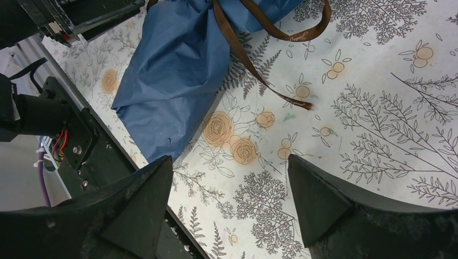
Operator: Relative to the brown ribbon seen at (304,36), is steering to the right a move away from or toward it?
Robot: toward
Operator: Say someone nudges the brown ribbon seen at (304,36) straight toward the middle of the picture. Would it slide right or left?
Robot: left
